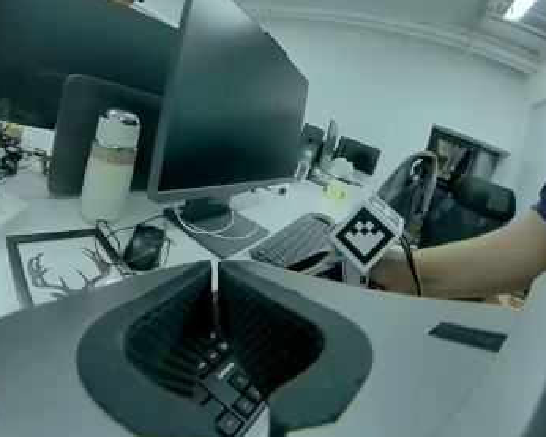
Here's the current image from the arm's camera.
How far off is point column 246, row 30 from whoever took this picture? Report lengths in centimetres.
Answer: 31.4cm
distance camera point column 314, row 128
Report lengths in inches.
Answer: 101.1in
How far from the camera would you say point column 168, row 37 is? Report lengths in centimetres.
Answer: 47.6cm
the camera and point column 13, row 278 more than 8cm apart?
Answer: Yep
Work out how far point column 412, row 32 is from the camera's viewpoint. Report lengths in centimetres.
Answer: 249.1cm
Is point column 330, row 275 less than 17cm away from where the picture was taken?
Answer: Nope
